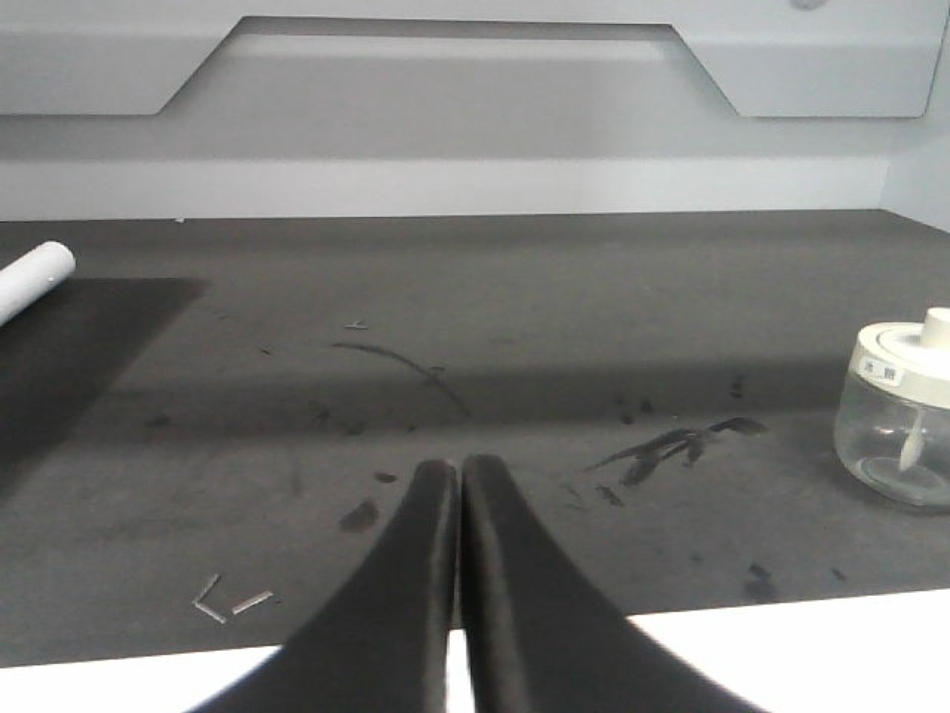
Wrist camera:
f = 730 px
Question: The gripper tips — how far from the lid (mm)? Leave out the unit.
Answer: 356

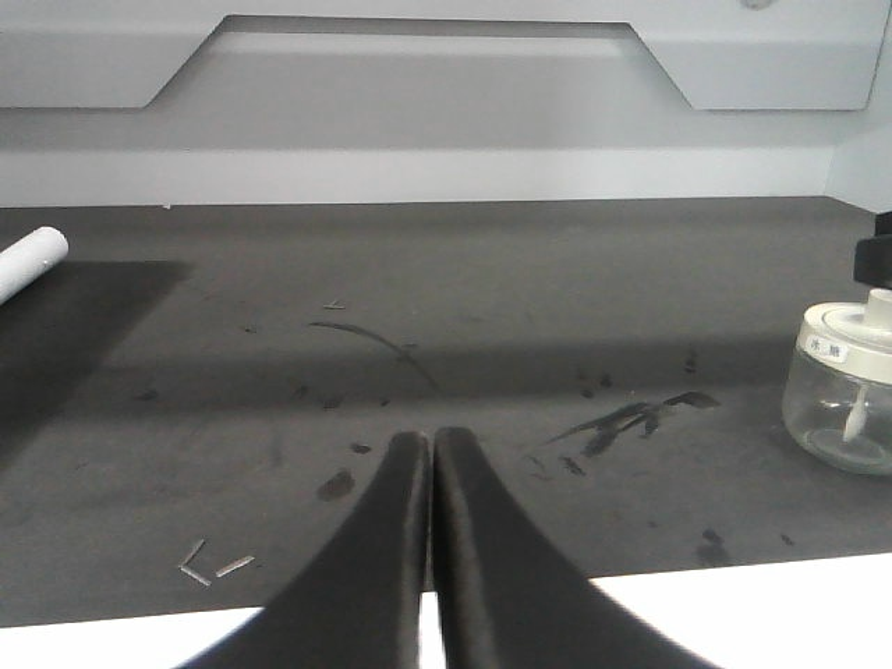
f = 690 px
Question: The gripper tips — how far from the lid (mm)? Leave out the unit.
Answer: 354

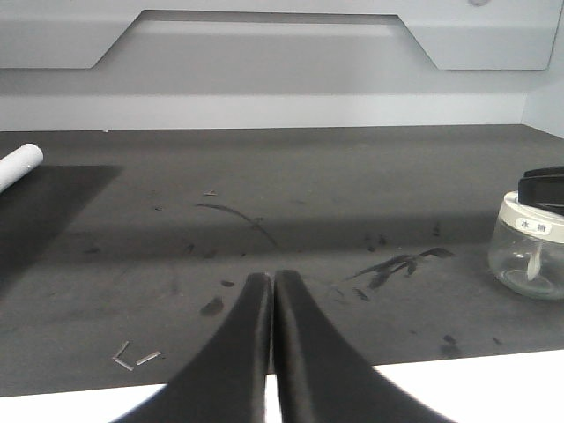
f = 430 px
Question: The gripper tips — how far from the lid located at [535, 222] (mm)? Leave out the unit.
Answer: 344

